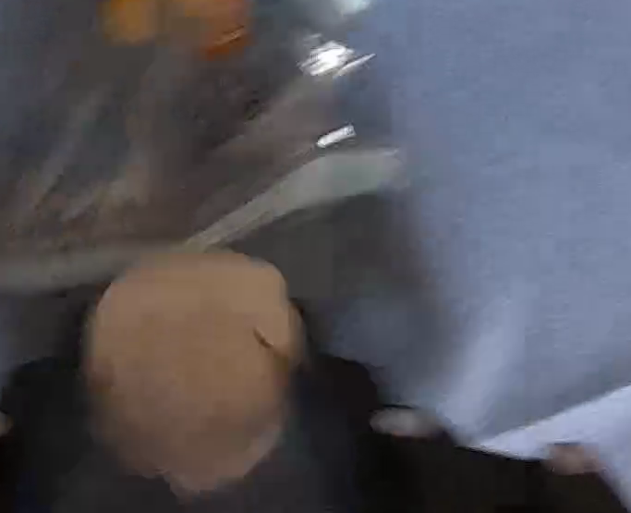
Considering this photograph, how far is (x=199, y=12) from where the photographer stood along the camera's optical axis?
0.132 metres

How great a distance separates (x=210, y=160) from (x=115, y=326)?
0.048 m

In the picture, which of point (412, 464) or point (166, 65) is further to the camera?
point (166, 65)

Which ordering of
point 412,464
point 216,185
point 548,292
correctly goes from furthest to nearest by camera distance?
point 548,292
point 216,185
point 412,464

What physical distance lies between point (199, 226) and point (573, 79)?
0.431 feet

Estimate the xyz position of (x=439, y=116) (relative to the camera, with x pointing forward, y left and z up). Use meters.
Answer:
(0.152, -0.035, 0.037)

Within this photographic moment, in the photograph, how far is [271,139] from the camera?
12.9 centimetres

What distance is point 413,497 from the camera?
73 millimetres

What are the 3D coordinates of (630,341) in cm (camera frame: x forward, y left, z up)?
(14.7, -9.3, -2.7)

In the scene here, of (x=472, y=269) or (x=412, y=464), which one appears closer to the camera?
(x=412, y=464)

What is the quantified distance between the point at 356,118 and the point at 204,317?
2.88 inches

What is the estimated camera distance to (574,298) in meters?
0.146

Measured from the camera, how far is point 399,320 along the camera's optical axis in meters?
0.133

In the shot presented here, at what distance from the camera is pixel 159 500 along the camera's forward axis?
11.0 cm

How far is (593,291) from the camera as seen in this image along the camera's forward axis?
0.148 metres

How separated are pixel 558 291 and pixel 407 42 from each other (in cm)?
8.2

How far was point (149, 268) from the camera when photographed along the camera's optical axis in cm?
10.1

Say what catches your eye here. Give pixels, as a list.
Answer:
- clear plastic bag (247,17)
